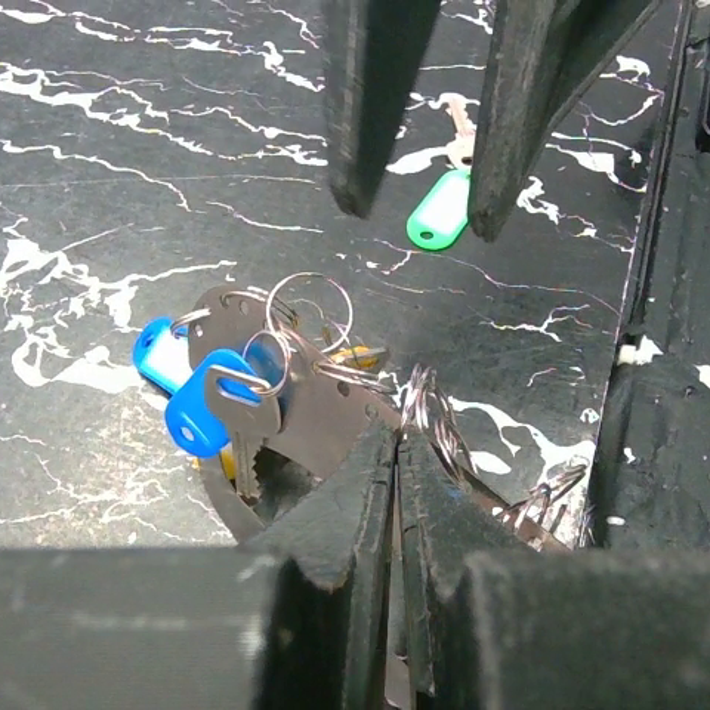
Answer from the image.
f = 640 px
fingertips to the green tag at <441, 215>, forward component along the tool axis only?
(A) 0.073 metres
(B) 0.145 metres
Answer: B
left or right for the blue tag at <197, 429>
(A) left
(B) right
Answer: A
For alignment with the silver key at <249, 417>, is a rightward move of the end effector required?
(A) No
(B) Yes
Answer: A
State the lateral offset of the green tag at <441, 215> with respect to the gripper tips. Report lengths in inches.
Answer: right by 0.7 inches
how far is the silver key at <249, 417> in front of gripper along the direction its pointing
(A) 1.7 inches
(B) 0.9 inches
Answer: B
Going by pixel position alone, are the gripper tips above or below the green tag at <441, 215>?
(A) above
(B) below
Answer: B
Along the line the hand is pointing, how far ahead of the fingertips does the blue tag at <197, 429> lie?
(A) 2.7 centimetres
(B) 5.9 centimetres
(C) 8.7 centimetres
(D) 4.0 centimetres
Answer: A
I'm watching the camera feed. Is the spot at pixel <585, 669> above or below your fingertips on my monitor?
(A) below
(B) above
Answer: A
